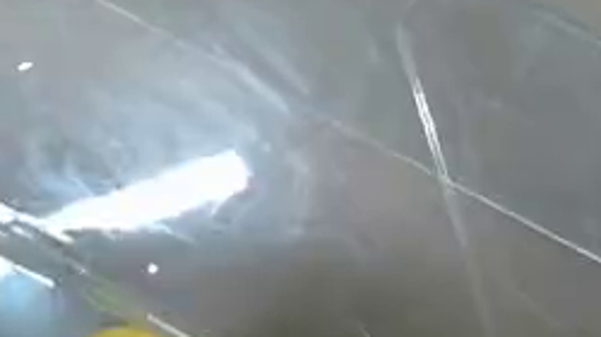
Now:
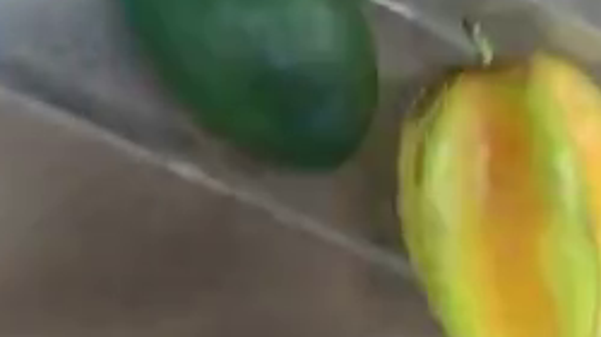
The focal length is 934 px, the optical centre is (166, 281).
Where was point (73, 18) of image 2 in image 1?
out of view
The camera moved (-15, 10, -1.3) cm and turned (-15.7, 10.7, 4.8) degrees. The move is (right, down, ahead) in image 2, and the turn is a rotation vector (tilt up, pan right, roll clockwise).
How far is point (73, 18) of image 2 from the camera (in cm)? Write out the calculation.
Match in image 1: out of view, so can't triangulate
Depth by eye ~ 31.1 cm
